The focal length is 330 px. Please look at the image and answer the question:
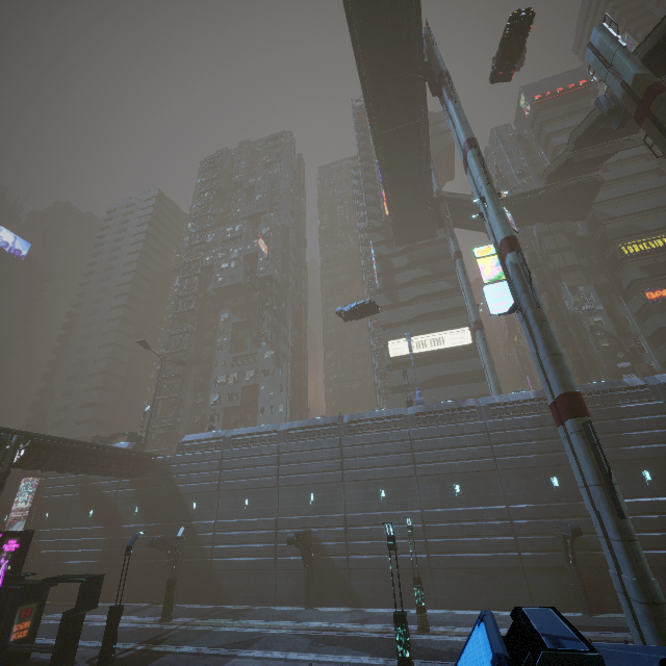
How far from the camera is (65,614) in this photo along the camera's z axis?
1666 centimetres

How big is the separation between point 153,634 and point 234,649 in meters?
6.99

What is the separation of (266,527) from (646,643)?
2400 cm

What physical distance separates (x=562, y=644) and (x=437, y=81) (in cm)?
3505

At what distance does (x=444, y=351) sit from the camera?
137 feet

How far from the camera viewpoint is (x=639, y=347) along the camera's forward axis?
3659 cm

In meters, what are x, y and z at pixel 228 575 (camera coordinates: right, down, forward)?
(-8.61, 20.01, 27.42)

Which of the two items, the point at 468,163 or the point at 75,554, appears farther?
the point at 75,554

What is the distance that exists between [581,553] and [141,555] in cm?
3507

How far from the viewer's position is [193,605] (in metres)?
27.1

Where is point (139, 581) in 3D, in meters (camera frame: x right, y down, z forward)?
(-17.07, 21.95, 29.45)

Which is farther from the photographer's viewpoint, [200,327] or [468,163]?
[200,327]

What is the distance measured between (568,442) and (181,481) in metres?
32.0

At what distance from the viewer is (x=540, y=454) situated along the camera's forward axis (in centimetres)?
2455

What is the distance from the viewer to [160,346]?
6131cm

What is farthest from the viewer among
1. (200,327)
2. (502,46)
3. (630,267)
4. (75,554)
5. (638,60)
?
(200,327)

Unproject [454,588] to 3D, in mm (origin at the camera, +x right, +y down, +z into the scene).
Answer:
(8271, 17430, 22719)

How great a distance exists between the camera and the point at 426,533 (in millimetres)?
24438

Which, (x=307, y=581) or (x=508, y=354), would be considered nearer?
(x=307, y=581)

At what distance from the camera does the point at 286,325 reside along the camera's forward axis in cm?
5459

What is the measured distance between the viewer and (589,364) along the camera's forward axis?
37.4 meters

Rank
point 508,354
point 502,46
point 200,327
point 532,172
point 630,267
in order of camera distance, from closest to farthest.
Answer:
point 502,46, point 630,267, point 532,172, point 200,327, point 508,354

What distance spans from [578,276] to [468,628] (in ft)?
128
